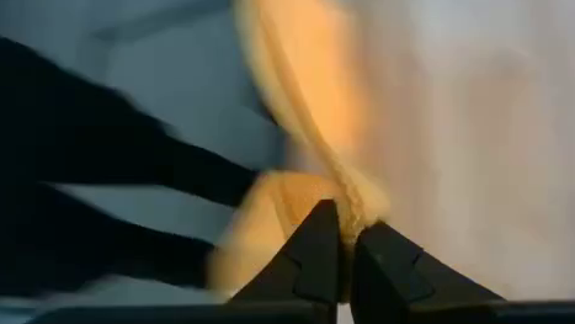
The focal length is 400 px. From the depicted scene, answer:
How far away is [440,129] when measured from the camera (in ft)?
1.202

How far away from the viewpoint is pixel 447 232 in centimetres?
33.9

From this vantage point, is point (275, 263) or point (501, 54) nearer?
point (275, 263)

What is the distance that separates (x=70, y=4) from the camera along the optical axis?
2503mm

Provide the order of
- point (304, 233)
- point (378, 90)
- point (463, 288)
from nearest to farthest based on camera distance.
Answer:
point (463, 288), point (304, 233), point (378, 90)

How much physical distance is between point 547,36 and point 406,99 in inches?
5.33

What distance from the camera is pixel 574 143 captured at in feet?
1.021

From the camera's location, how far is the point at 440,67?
0.383 meters

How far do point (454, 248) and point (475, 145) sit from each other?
92mm

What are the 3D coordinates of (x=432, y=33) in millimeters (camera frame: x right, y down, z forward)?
(149, -131, 397)

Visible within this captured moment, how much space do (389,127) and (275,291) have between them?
1.146 feet

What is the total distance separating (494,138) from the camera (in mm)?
341

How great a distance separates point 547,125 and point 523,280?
13.0 centimetres

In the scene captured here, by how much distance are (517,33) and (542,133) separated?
101 mm

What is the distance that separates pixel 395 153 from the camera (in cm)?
38.0

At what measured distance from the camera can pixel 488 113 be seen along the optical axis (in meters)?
0.349

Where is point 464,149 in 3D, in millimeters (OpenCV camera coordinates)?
(160, -11, 351)

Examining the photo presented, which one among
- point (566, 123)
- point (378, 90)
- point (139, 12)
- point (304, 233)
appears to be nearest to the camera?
point (304, 233)

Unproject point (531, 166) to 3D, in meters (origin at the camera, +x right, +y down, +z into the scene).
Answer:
(0.203, 0.004, 0.322)

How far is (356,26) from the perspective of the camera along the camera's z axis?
44.3 centimetres

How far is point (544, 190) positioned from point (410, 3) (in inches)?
9.24

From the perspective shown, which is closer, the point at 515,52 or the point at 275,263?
the point at 275,263

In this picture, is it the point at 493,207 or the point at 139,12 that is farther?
the point at 139,12
